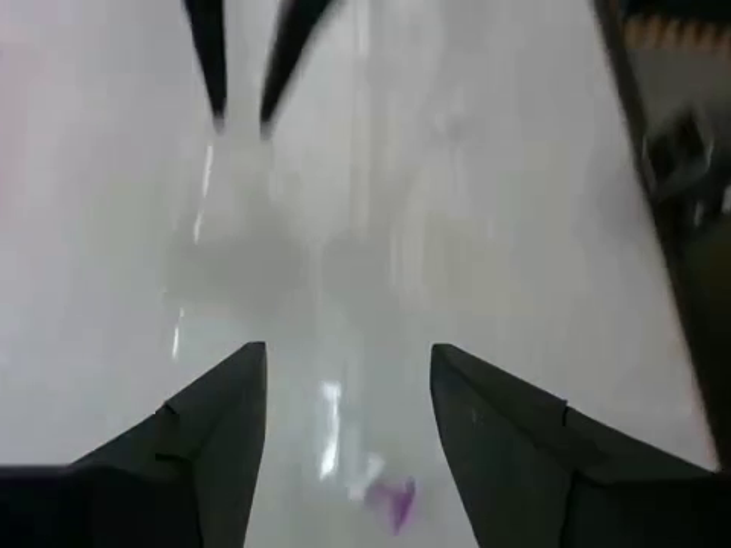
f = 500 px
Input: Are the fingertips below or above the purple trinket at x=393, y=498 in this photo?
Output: above
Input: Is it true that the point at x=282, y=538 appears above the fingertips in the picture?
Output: no
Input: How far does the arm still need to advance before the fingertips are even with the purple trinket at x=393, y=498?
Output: 97 mm
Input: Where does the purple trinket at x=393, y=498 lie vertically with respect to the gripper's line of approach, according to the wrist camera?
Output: 132 mm down
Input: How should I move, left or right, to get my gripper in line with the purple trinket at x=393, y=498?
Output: right
